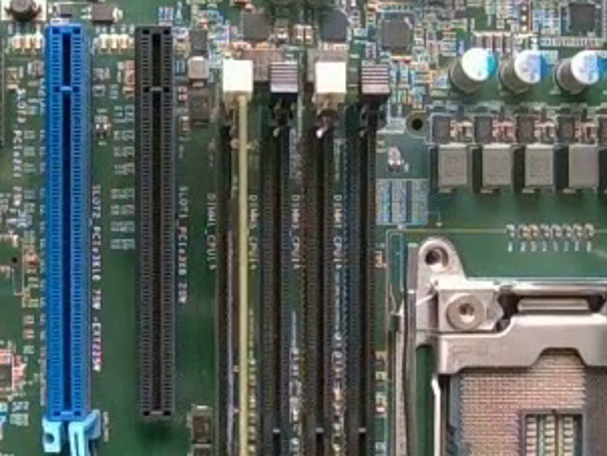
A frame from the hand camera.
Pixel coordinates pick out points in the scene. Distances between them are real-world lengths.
What is the distance between pixel (181,306) and pixel (587,390), measured point to point? Reply in plain English. The segment joining pixel (181,306) and pixel (587,390) has a length of 100 millimetres.
Camera-to-pixel (3,300) range? Reply in plain English. The camera is separated from pixel (3,300) by 181 millimetres.
Please report the distance between the lens and pixel (181,306). Reply in plain English. The depth of pixel (181,306) is 187 millimetres.
distance pixel (585,236) and pixel (113,11)
Reply in plain English. A string stretched from pixel (585,236) to pixel (113,11) would measure 127 millimetres.
How far away does pixel (587,390) sit from the point where this was shot? Reply in plain English. Pixel (587,390) lies at roughly 199 millimetres from the camera.
Let me know whether pixel (113,11) is farther from the camera than 300 millimetres. No
I need to know: is pixel (149,322) over 330 millimetres from the camera? No
